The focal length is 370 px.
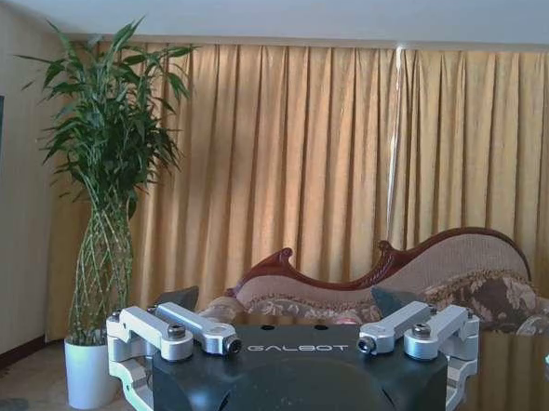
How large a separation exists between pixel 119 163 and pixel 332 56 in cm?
171.5

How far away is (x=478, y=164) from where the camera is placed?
2661 mm

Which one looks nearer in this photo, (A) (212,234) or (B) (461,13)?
(B) (461,13)

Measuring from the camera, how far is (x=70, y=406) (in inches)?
75.72

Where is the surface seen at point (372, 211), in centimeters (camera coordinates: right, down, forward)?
(69.6, 4.4, 261.8)

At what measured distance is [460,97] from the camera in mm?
2690

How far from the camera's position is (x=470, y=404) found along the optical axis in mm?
545

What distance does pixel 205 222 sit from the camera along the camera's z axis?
2728 mm

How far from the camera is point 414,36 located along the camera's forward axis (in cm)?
240.1

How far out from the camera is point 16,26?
2.296 m

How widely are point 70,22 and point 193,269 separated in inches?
73.59

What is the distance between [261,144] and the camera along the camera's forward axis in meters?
2.724

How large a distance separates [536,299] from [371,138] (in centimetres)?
140.7

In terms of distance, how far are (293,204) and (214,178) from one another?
617 millimetres

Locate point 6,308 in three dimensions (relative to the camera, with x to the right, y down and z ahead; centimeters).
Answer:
(-175.3, 67.2, 233.0)

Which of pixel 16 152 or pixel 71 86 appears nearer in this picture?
pixel 71 86

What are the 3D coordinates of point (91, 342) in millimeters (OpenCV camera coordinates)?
(-1011, 759, 1984)

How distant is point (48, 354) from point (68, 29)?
227.8cm

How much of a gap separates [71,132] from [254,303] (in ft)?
4.456

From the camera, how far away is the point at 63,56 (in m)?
2.695

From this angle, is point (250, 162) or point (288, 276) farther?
point (250, 162)
